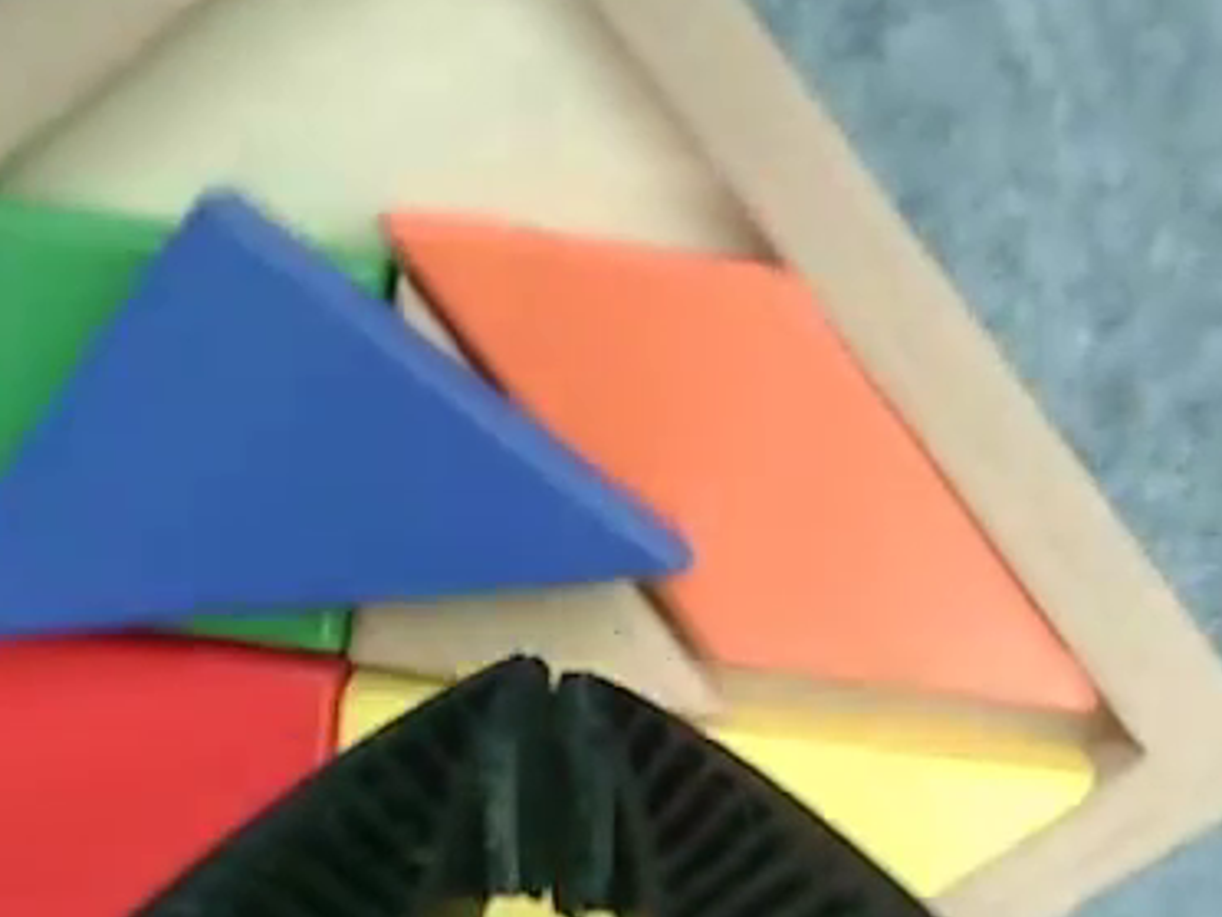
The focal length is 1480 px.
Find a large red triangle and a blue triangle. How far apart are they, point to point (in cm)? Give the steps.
Large red triangle: at (18, 787), depth ≈ 13.4 cm
Blue triangle: at (261, 442), depth ≈ 12.1 cm
Difference across the image ≈ 4.0 cm
Depth difference = 13.4 - 12.1 = 1.3 cm
Total distance = sqrt(difference across the image^2 + depth difference^2) = sqrt(4.0^2 + 1.3^2) = 4.2 cm
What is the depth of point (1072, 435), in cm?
13.5
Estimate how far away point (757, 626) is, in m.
0.131
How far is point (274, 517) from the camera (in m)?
0.123
